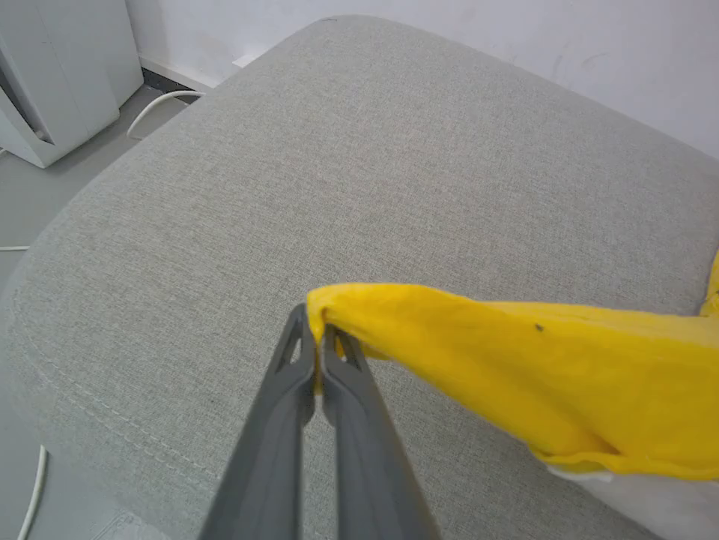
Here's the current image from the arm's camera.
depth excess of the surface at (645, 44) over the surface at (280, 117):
8.0 inches.
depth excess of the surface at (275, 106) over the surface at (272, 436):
8.9 inches.
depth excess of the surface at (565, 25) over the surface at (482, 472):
12.9 inches.
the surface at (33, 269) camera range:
7.9 inches.
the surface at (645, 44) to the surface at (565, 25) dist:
4.0 inches.
